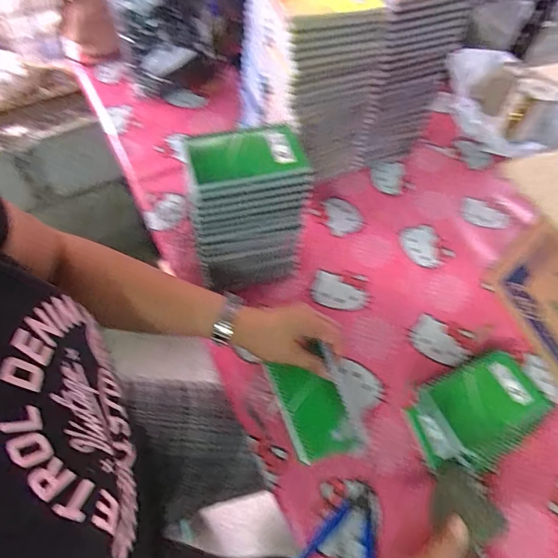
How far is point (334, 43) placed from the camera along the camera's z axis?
0.566 meters

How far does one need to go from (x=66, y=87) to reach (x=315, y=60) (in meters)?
0.758

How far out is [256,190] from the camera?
490 mm

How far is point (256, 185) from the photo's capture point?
0.485m

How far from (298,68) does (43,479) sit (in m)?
0.529

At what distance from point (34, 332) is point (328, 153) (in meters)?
0.557

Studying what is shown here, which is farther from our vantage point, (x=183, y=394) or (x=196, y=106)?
(x=196, y=106)

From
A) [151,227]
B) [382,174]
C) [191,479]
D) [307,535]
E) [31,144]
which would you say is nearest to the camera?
[307,535]

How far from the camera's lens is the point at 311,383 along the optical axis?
1.803 ft

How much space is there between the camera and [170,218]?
700 millimetres

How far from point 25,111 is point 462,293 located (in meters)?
1.076

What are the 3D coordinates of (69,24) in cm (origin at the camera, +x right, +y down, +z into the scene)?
(-42.6, -51.7, 88.3)

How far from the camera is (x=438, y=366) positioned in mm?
600

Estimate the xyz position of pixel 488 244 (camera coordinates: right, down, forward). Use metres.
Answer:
(0.346, -0.056, 0.717)

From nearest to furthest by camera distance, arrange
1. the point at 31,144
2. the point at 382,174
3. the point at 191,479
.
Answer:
1. the point at 191,479
2. the point at 382,174
3. the point at 31,144

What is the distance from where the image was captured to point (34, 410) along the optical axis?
0.916 ft

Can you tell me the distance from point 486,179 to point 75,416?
0.769 m

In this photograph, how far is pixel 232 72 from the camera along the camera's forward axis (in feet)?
2.969

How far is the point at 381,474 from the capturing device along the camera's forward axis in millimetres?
519

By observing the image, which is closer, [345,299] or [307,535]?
[307,535]

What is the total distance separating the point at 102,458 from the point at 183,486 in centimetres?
27.2

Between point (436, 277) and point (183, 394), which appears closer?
point (183, 394)

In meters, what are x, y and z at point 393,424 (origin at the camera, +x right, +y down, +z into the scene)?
(0.145, 0.185, 0.554)
